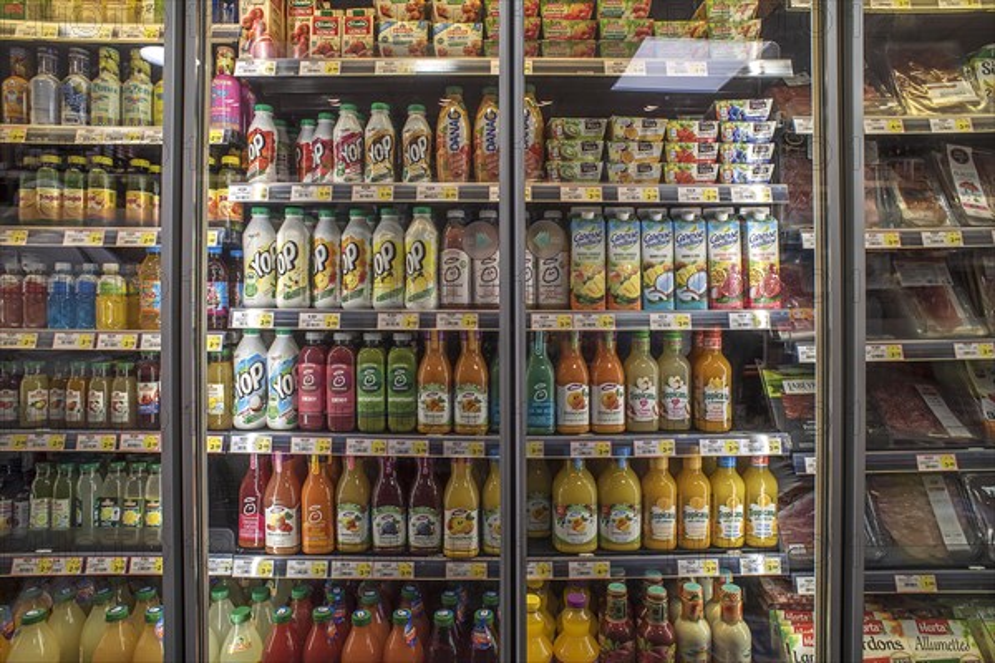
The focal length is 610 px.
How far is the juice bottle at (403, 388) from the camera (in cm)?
187.3
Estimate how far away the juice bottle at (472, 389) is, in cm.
186.9
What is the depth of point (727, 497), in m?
1.869
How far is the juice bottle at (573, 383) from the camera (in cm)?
186.8
